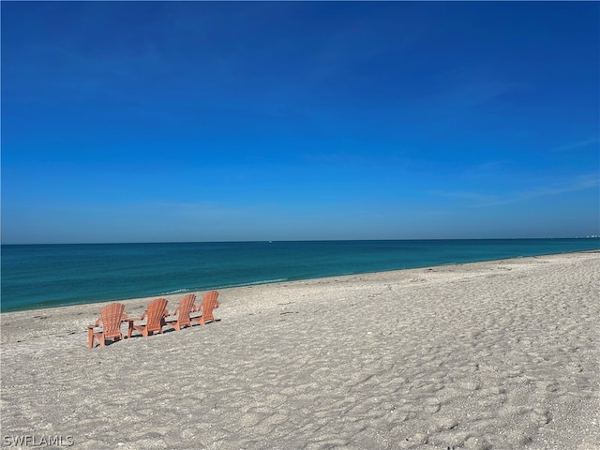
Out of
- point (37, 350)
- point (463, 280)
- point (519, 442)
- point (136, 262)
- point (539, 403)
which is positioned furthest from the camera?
point (136, 262)

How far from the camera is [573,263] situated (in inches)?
919

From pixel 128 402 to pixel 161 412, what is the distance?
2.17 feet

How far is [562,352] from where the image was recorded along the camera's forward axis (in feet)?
18.7

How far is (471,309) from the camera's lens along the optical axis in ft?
30.8

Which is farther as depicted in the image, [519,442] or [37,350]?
[37,350]

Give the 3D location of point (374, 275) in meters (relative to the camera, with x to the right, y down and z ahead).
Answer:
(5.06, 3.40, 27.05)

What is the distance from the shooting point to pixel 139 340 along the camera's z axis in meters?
8.80

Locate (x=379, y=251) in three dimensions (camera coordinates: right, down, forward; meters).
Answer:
(15.20, 5.13, 76.50)

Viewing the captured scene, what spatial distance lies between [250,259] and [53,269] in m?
22.3

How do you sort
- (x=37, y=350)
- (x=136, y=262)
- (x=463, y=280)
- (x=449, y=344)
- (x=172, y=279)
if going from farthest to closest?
(x=136, y=262), (x=172, y=279), (x=463, y=280), (x=37, y=350), (x=449, y=344)

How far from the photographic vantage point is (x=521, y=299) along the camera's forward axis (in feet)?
34.2

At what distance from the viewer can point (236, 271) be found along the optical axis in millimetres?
35094

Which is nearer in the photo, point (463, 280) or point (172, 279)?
point (463, 280)

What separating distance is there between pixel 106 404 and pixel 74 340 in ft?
19.3

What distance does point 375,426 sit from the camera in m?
3.95

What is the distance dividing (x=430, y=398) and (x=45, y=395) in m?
5.19

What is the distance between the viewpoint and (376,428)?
390 centimetres

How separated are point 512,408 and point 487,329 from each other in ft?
11.6

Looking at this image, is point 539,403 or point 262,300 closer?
point 539,403

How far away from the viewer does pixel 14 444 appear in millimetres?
4195

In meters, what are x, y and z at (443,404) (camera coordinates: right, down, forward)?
(1.53, 1.91, 4.24)

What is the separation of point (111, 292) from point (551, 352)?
2306 cm
